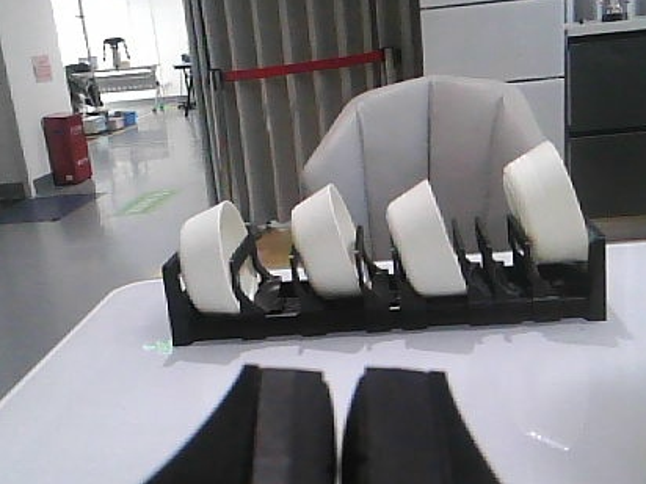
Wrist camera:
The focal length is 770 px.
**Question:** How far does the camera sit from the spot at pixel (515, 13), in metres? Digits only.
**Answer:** 3.383

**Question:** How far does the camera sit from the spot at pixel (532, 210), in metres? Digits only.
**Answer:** 0.690

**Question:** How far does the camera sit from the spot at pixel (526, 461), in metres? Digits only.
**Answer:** 0.488

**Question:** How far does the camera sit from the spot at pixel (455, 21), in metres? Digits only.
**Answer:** 3.442

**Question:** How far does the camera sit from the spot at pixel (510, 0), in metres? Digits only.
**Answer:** 3.377

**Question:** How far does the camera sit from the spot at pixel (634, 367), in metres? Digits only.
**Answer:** 0.599

